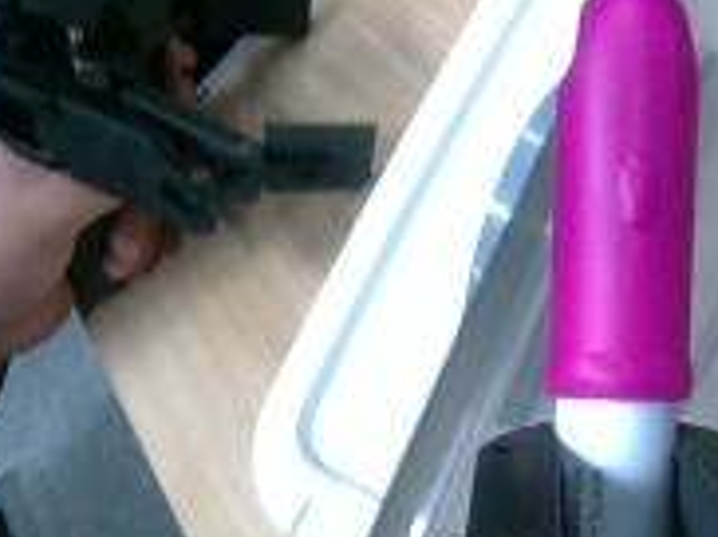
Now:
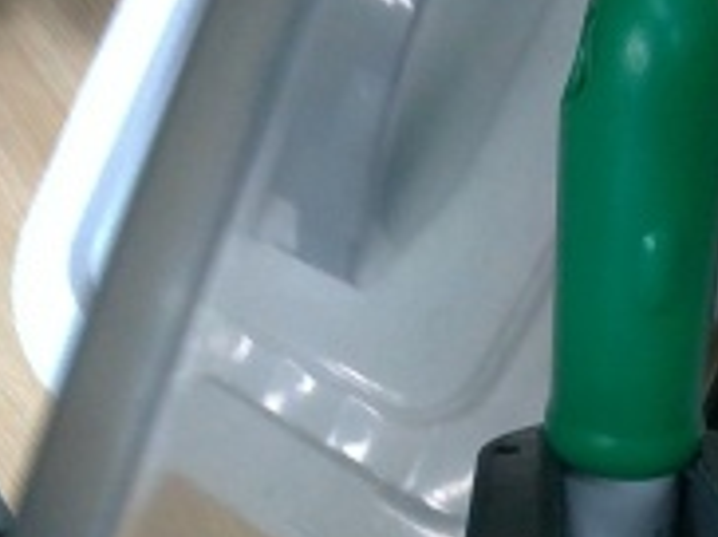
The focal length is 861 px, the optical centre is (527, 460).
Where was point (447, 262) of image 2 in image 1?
hidden
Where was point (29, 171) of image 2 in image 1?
[263, 360]
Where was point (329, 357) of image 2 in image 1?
hidden
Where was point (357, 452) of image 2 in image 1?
out of view
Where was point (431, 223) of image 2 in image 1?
hidden
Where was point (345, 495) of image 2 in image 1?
out of view
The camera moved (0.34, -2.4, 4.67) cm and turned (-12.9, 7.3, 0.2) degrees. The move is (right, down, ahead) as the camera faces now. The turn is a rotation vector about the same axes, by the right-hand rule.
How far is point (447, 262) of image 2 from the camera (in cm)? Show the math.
In image 1: hidden, so can't triangulate
Depth ~ 18.9 cm
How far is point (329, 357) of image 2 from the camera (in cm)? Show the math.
In image 1: hidden, so can't triangulate
Depth ~ 19.7 cm
